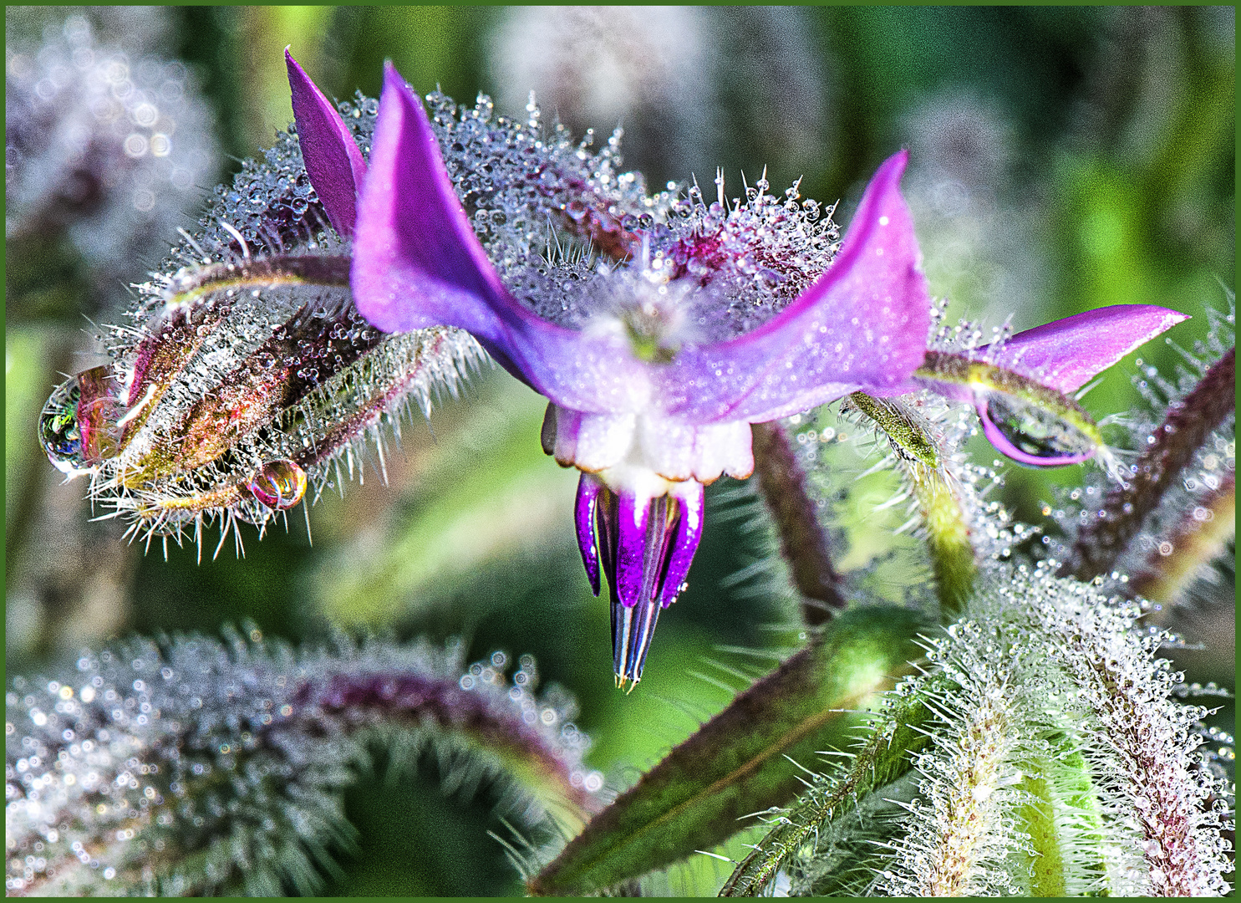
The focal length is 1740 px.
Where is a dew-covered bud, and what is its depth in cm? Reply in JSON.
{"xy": [245, 366], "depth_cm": 5.4}
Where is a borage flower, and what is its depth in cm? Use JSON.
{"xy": [680, 330], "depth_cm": 5.0}
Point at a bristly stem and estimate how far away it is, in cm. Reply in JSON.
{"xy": [928, 499], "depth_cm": 6.1}
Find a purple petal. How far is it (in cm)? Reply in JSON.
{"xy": [460, 273], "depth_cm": 4.9}
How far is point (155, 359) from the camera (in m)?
0.053
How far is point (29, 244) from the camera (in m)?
0.084
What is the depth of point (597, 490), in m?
0.053
